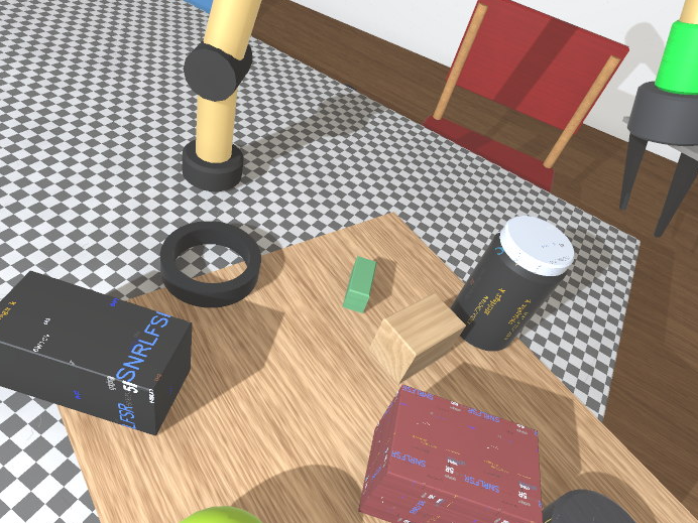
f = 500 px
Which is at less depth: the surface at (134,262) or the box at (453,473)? the box at (453,473)
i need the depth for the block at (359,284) approx. 0.520 m
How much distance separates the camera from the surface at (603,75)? approx. 1.355 m
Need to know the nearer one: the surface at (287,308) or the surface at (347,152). the surface at (287,308)
